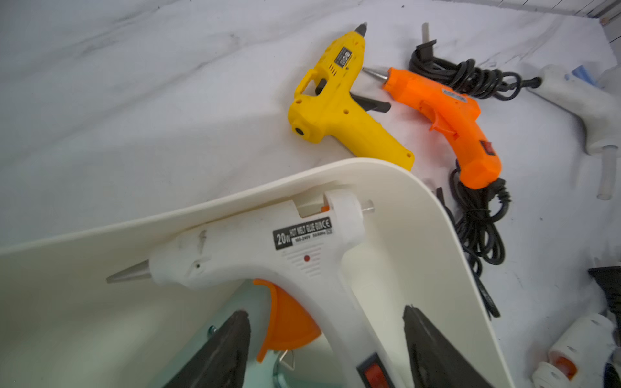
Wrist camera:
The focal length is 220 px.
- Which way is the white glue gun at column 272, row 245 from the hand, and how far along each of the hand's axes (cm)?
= left: 2.2, then up: 2.2, then forward: 1.9
